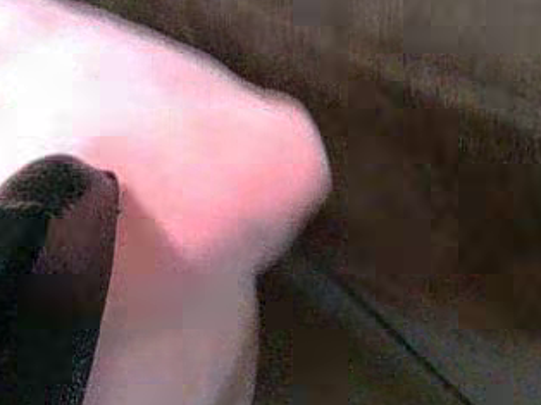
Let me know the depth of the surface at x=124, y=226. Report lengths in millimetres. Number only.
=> 113
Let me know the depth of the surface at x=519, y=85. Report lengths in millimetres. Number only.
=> 108
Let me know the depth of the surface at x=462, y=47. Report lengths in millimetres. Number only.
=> 111
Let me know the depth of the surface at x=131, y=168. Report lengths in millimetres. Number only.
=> 115
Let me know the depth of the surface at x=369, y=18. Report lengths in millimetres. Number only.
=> 119
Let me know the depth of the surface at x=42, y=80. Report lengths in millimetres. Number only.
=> 126
